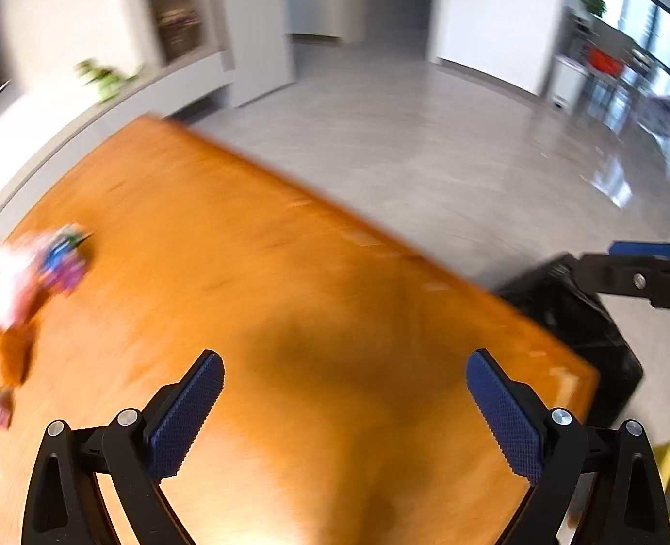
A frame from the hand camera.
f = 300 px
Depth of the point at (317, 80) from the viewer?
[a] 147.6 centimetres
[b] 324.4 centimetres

[a]

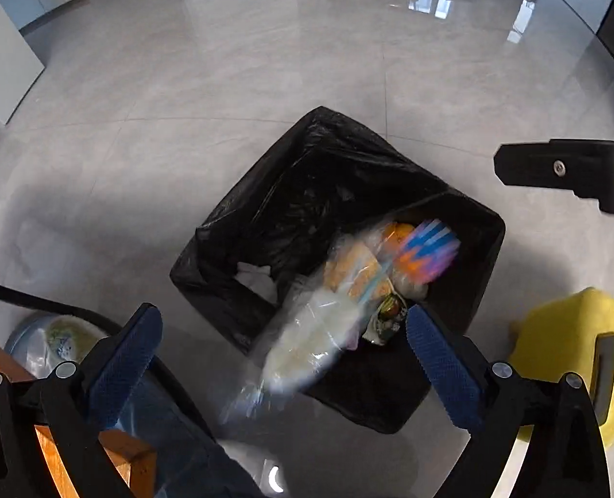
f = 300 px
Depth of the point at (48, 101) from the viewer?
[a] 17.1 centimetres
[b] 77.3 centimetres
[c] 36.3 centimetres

[b]

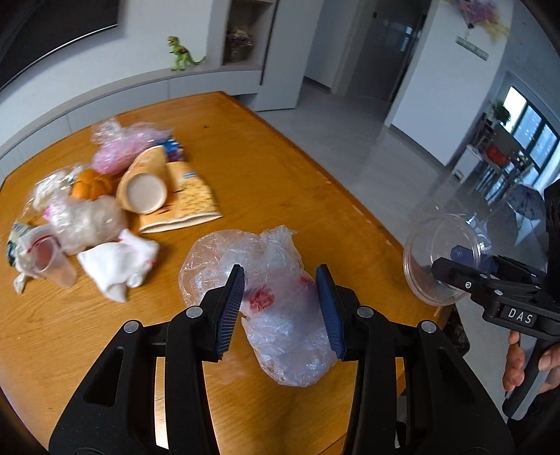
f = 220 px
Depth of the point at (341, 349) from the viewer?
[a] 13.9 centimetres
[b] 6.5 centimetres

[b]

